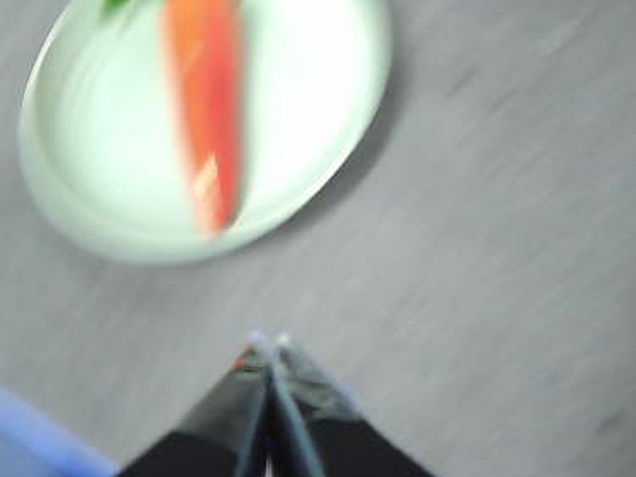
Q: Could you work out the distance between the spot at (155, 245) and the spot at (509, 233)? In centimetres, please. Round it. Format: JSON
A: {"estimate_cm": 18}
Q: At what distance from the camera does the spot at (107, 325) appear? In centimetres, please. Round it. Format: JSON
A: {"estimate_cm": 39}
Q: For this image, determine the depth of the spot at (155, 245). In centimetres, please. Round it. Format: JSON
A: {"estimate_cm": 40}
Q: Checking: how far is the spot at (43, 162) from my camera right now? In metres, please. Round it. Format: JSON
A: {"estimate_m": 0.43}
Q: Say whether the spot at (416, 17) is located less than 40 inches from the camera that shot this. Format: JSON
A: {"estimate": true}
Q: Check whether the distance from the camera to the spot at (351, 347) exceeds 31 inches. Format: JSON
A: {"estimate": false}
